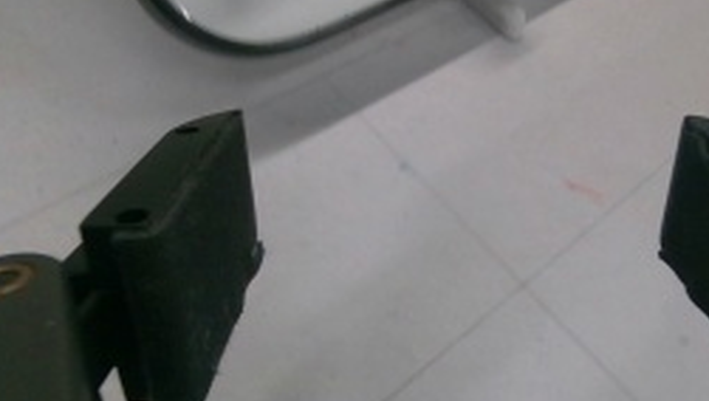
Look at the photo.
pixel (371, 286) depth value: 16.3cm.
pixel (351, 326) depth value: 15.7cm.
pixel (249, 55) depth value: 16.3cm.
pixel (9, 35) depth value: 20.1cm.
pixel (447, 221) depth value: 17.7cm.
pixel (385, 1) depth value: 18.0cm.
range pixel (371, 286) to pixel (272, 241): 2.9cm.
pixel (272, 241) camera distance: 16.9cm.
